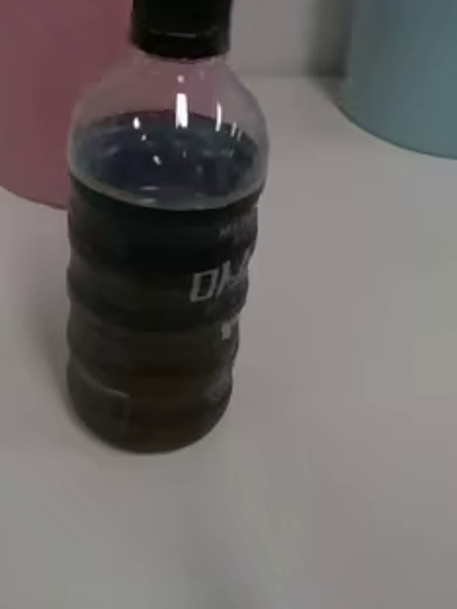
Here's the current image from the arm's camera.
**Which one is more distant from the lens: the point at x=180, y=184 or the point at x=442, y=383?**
The point at x=442, y=383 is the farther one.

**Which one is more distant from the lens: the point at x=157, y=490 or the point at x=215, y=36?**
The point at x=157, y=490 is the farther one.

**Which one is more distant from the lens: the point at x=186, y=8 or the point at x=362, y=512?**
The point at x=362, y=512 is the farther one.

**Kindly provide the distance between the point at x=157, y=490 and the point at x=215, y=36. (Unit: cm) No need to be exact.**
17 centimetres

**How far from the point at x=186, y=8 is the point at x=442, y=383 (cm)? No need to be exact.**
roughly 22 centimetres

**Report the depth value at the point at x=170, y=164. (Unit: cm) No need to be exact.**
About 23 centimetres from the camera.

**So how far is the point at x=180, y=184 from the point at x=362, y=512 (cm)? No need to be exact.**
I get 14 centimetres.

